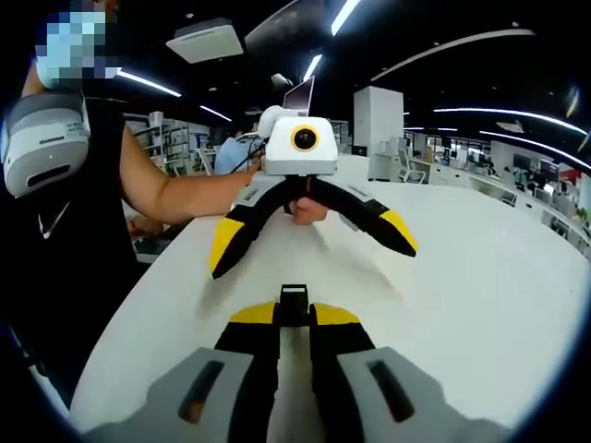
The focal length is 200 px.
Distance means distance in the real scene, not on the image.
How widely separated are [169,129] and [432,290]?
6367mm

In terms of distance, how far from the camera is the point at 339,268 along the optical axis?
192 millimetres

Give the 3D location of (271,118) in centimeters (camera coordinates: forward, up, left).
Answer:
(21.0, 12.2, 2.7)

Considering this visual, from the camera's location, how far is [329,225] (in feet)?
0.972

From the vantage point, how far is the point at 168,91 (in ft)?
10.247

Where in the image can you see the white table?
[480,277]

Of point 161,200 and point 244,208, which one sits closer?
point 244,208

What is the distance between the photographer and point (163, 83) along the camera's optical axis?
2.802 meters

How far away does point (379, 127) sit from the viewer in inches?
161.80

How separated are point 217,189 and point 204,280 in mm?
208

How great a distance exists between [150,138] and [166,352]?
239.38 inches

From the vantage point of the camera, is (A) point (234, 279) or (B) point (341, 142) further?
(B) point (341, 142)

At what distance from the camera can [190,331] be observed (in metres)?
0.113

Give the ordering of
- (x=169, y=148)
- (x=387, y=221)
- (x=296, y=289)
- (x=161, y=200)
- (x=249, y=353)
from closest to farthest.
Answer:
(x=249, y=353) < (x=296, y=289) < (x=387, y=221) < (x=161, y=200) < (x=169, y=148)

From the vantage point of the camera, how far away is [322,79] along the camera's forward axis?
12.942ft

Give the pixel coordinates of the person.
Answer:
(65,212)

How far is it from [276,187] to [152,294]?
0.174 meters

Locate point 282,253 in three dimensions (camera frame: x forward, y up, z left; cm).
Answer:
(22.3, -3.7, 1.5)

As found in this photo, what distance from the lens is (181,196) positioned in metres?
0.327
